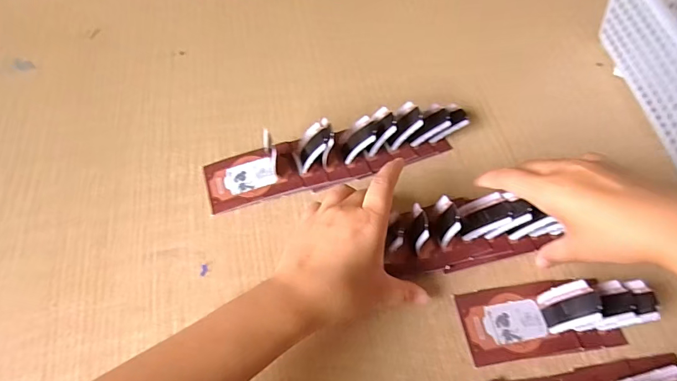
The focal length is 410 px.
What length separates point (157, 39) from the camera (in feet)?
1.577

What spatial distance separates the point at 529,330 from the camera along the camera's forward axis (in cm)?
31.6

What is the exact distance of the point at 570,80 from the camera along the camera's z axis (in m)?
0.471

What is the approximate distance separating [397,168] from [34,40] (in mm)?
457

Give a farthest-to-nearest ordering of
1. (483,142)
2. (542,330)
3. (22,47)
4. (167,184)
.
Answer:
(22,47) > (483,142) > (167,184) > (542,330)

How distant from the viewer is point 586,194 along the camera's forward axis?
275 mm

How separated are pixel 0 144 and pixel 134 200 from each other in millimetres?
153

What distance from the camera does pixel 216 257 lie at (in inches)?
13.45

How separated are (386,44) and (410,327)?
1.082ft

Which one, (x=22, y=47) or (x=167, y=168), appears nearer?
(x=167, y=168)

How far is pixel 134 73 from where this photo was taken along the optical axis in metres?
0.450

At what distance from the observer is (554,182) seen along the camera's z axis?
0.293m

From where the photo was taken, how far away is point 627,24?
0.439 metres

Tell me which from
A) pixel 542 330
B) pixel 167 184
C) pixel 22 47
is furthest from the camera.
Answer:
pixel 22 47

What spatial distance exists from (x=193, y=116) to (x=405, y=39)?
10.46 inches

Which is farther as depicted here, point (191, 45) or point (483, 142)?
point (191, 45)

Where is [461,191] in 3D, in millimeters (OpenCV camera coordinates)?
(116, 1, 388)

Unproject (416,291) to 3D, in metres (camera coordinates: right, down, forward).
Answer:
(0.059, 0.076, 0.310)

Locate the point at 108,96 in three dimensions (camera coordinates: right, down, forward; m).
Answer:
(-0.241, -0.099, 0.433)

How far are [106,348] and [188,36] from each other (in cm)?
35.0

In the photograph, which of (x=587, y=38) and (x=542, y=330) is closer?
(x=542, y=330)

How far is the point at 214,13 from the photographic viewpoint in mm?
510

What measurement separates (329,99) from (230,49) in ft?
0.450
